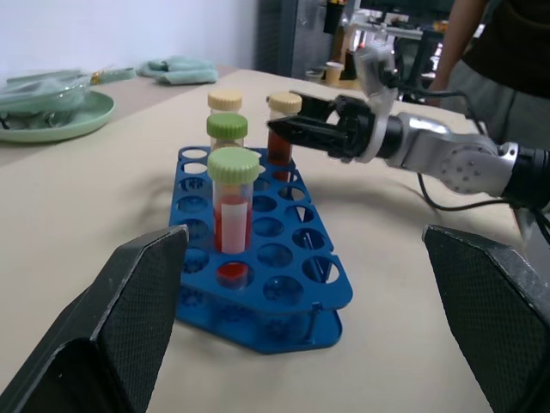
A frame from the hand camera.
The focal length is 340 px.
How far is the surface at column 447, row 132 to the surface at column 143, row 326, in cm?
35.5 centimeters

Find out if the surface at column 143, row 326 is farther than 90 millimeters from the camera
No

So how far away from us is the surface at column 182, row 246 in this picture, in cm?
9.5 centimeters

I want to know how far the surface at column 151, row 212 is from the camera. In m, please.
0.348 meters

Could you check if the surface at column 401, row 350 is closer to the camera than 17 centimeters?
No

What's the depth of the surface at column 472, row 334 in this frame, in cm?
7.7 centimeters

